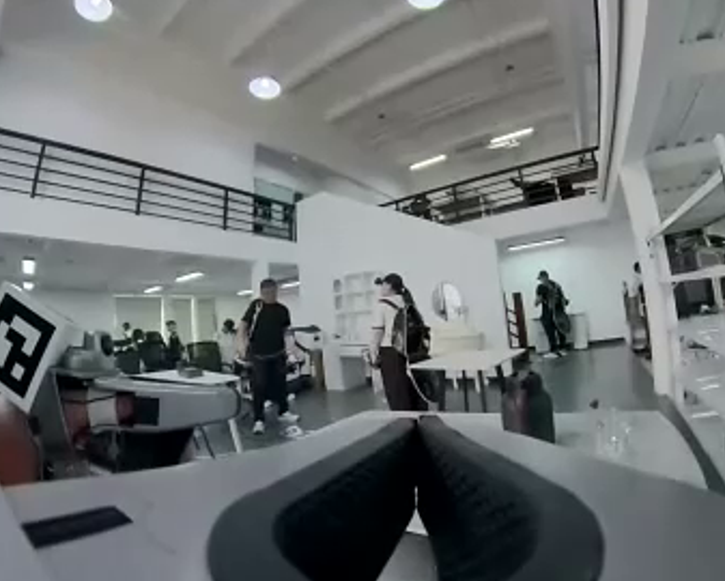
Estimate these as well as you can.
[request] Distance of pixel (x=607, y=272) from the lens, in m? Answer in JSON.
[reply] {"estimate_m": 5.05}
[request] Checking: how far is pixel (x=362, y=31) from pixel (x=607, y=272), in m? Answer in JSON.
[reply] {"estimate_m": 6.48}
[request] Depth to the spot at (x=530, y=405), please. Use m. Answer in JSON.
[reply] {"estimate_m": 0.69}
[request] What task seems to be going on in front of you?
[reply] Possibly handling items on a white tabletop
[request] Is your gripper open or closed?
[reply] Your gripper looks closed, with its finger tips together.
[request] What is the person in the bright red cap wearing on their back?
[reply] The cap is black; they're wearing a backpack.
